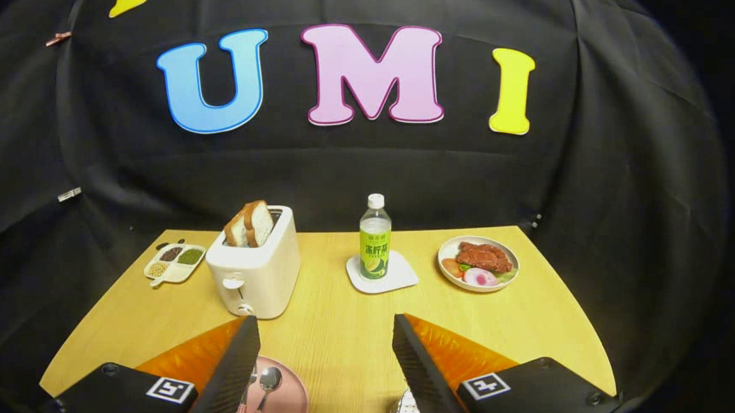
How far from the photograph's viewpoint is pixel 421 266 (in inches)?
24.34

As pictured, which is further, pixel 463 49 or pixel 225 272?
pixel 463 49

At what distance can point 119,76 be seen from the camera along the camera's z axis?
480 mm

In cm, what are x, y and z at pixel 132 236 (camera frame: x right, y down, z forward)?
(-89.1, 12.8, 78.6)

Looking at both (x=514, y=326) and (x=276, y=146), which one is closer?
(x=514, y=326)

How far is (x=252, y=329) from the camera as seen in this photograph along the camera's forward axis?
12.3cm

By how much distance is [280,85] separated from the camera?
0.585 m

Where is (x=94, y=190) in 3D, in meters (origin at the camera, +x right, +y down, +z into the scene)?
(-0.970, -0.077, 0.640)

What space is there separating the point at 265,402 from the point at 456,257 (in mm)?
506

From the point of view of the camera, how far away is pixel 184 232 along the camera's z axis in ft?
2.575

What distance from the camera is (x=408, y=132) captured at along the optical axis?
0.676 metres

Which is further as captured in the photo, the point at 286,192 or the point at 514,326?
the point at 286,192

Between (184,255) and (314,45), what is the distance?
0.710 metres

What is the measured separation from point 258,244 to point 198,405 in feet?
1.451

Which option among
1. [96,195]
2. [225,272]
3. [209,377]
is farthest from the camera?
[96,195]

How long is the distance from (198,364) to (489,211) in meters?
0.871

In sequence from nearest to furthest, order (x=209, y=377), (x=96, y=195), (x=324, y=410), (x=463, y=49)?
(x=209, y=377) → (x=324, y=410) → (x=463, y=49) → (x=96, y=195)

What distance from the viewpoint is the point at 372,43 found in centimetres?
55.0

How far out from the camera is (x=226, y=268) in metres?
0.406

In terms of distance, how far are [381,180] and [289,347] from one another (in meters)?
0.515

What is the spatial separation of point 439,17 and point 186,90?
26.68 inches

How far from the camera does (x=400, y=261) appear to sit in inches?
24.51

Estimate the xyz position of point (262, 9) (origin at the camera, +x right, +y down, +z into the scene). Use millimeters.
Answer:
(-226, -548, 472)
